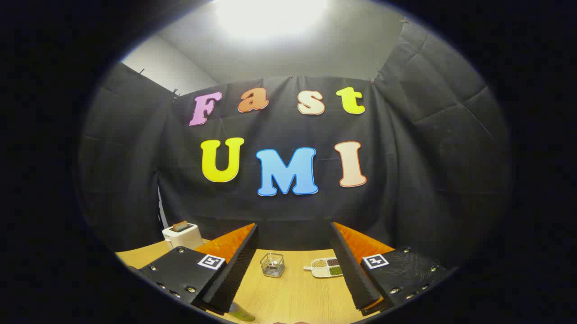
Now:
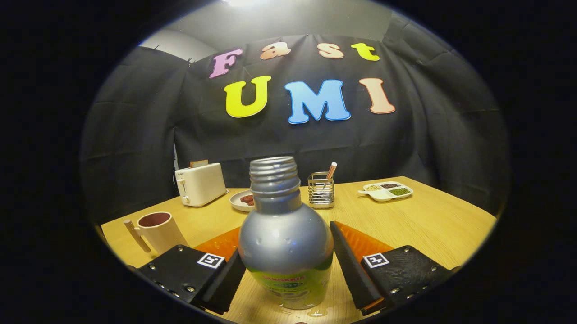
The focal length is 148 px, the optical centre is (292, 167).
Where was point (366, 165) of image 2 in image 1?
[327, 234]
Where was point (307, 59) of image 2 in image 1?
[284, 115]
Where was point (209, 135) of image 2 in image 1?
[189, 190]
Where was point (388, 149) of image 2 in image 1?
[352, 220]
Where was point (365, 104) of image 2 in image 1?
[335, 176]
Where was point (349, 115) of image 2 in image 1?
[316, 189]
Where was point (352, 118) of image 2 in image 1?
[320, 192]
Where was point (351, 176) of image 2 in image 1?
[310, 244]
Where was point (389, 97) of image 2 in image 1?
[363, 165]
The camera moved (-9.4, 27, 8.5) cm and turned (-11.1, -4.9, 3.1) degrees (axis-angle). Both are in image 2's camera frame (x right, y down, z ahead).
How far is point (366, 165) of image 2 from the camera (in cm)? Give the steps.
Match in image 1: (327, 234)
Lens distortion: too large to triangulate
Depth by eye ≈ 65.5 cm
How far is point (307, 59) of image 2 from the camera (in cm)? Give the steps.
Match in image 1: (284, 115)
Lens distortion: too large to triangulate
Depth by eye ≈ 64.9 cm
